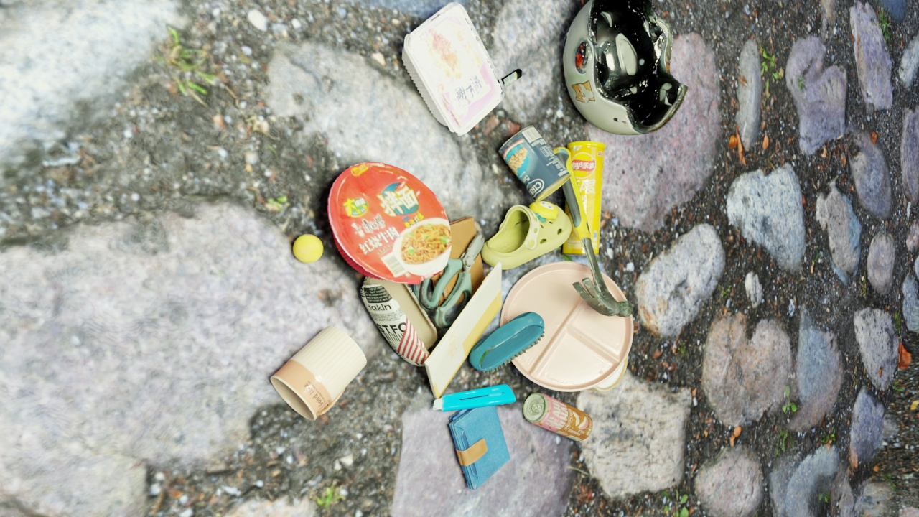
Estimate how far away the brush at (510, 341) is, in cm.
110.6
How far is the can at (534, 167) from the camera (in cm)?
112.6
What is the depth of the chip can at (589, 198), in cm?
124.5
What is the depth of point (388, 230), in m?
0.908
